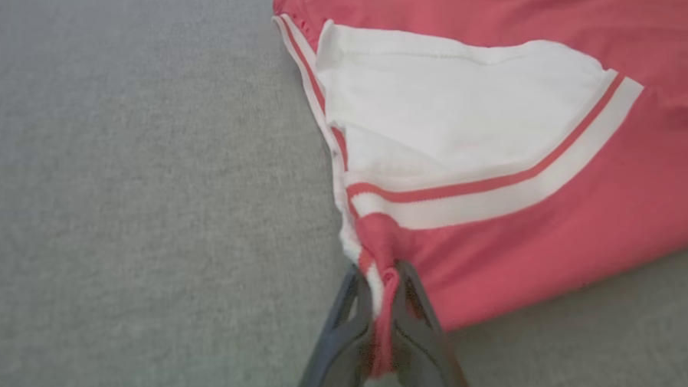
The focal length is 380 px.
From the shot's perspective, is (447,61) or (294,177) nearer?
(294,177)

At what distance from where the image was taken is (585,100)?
0.503 ft

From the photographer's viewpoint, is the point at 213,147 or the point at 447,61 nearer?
the point at 213,147

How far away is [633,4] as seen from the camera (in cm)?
23.0

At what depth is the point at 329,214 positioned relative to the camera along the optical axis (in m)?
0.135

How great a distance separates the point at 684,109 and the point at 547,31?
3.16 inches

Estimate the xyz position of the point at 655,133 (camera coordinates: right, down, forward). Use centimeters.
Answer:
(12.7, -2.5, 14.3)

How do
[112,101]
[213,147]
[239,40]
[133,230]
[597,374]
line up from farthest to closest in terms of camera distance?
[239,40], [112,101], [213,147], [133,230], [597,374]

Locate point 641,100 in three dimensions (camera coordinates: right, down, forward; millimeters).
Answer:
(126, -40, 150)

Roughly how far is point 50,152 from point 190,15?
0.126m

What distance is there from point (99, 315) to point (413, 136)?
11.7 cm

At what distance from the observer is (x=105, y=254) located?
0.124 meters

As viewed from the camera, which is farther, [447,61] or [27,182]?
[447,61]

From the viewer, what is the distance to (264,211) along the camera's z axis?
13.6 centimetres

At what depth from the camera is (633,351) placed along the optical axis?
0.105 m

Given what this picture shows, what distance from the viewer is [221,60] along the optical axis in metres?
0.202

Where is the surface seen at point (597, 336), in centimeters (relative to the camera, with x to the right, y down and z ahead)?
(8.2, 4.6, 10.8)

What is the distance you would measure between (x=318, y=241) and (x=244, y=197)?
33 mm

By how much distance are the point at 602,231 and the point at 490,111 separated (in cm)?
6.4

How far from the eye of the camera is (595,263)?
0.111m

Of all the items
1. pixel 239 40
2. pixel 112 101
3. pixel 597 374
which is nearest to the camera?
pixel 597 374

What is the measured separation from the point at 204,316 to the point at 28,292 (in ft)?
0.179

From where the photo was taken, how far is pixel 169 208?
13.6 cm
